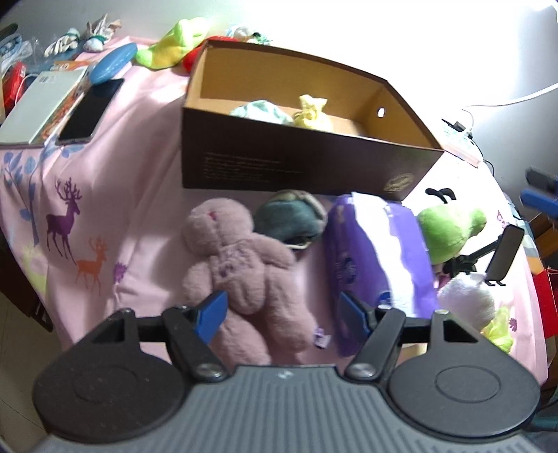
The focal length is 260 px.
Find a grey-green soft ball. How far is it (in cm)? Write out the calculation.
Pixel: (289, 218)
Edges: (263, 203), (323, 231)
Size in the image = √((323 − 263)² + (231 − 203)²) = 66 px
Actual size ≈ 6.5 cm
Distance from the camera = focal length × actual size ÷ size in the image = 260 × 6.5 ÷ 66 = 25.6 cm
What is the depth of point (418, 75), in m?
0.573
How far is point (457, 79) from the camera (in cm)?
55.4
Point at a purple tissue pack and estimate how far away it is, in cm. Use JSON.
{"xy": [377, 254], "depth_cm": 20.7}
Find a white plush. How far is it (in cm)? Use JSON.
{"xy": [467, 301], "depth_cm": 23.5}
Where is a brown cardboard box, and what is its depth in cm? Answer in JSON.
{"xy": [300, 164], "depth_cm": 26.7}
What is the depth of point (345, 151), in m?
0.252
